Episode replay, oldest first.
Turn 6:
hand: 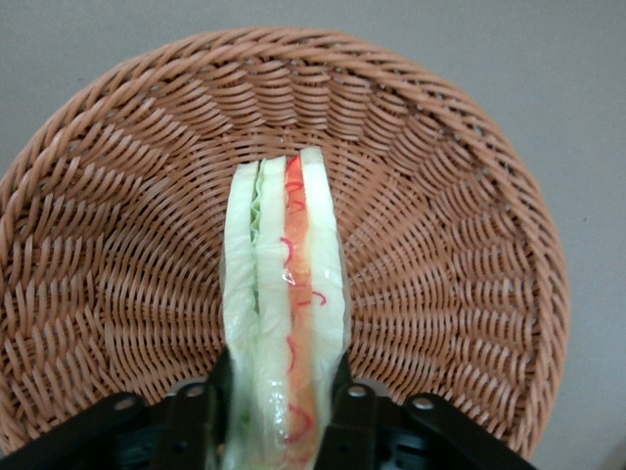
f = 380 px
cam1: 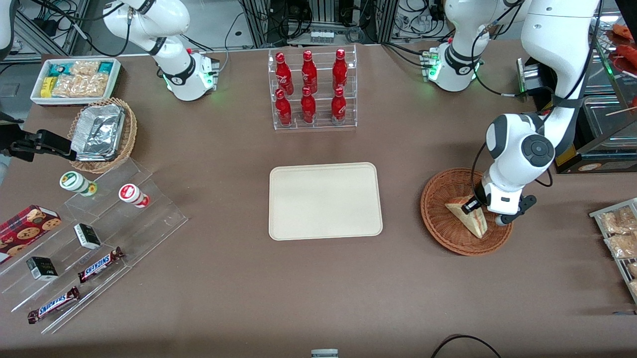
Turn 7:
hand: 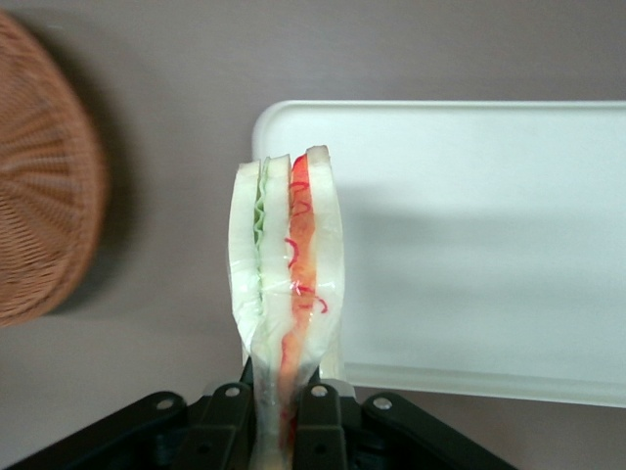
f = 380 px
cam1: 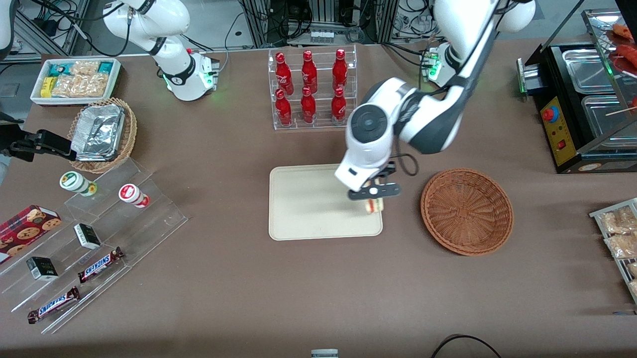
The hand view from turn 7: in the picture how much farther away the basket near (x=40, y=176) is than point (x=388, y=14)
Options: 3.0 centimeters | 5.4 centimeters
5.4 centimeters
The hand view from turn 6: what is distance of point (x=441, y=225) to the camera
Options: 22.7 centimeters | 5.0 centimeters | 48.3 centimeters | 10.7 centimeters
22.7 centimeters
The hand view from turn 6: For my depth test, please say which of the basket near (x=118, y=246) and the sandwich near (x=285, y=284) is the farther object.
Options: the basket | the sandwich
the basket
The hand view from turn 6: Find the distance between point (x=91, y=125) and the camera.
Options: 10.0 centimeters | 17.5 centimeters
17.5 centimeters
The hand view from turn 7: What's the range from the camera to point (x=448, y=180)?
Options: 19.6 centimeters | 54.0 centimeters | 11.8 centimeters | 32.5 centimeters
32.5 centimeters
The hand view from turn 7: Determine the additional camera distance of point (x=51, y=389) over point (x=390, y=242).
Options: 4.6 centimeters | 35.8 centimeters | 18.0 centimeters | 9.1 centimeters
9.1 centimeters
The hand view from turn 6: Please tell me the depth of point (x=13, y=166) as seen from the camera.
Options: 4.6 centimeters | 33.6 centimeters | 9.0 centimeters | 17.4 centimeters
17.4 centimeters
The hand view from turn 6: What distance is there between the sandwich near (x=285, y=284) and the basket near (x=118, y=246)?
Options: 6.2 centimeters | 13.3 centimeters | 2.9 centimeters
13.3 centimeters
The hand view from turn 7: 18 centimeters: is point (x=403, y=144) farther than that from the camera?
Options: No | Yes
Yes
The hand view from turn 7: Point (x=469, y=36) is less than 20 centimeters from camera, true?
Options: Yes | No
No
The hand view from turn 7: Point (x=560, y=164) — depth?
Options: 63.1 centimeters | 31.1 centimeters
31.1 centimeters
